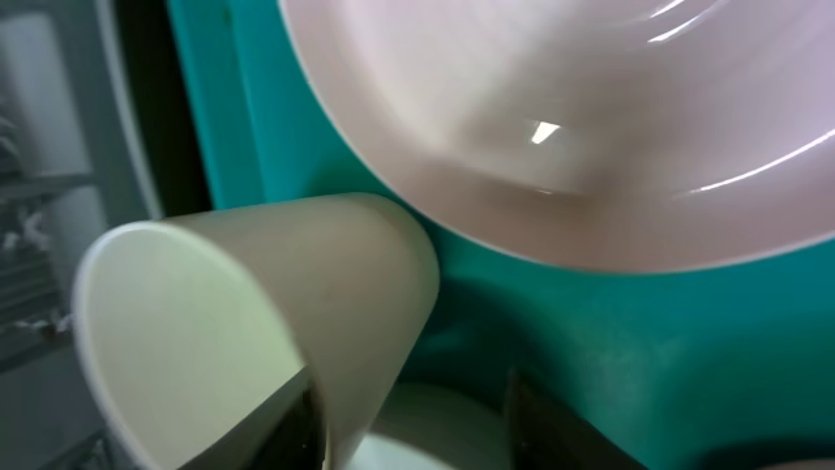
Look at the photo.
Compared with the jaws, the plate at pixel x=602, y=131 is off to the right.
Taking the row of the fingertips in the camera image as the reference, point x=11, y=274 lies above it.
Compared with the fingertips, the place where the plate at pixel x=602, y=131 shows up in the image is higher.
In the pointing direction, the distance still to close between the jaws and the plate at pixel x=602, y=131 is 5 centimetres.
